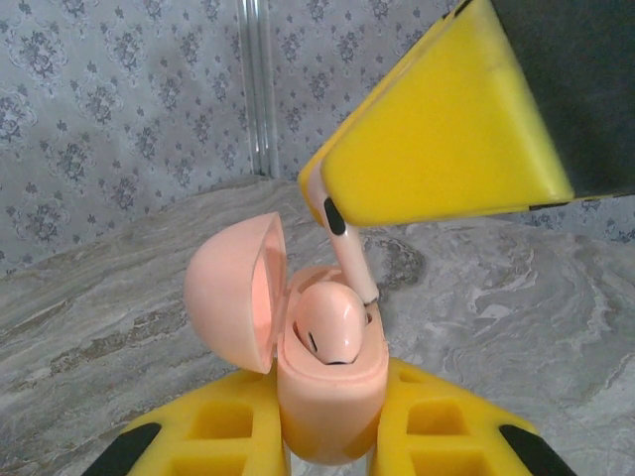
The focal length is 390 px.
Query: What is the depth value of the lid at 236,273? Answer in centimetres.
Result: I'd say 6.5 centimetres.
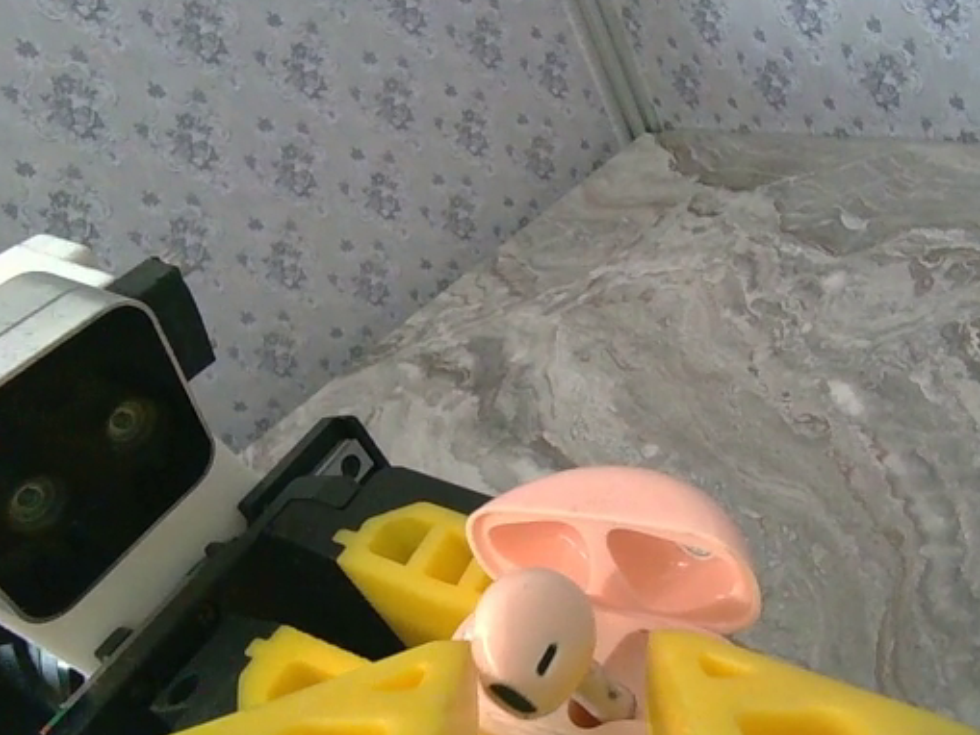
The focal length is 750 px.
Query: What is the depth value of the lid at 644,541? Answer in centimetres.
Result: I'd say 11.0 centimetres.
